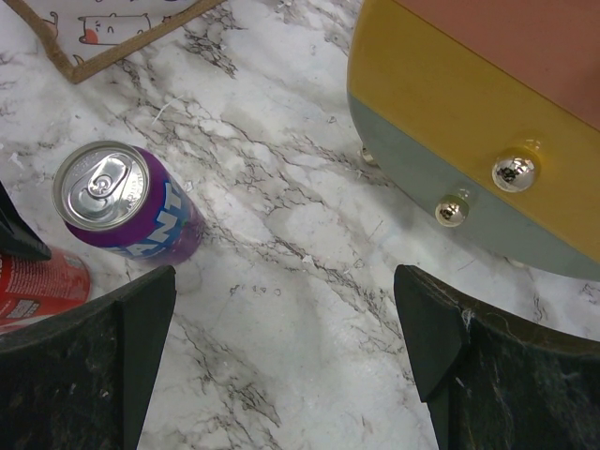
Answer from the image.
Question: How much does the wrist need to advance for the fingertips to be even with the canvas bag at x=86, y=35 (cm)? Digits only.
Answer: 26.8

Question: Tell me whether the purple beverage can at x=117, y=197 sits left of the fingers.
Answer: Yes.

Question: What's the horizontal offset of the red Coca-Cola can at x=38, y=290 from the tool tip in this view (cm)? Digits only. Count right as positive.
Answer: -15.8

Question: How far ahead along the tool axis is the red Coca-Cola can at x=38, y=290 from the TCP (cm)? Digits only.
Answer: 3.7

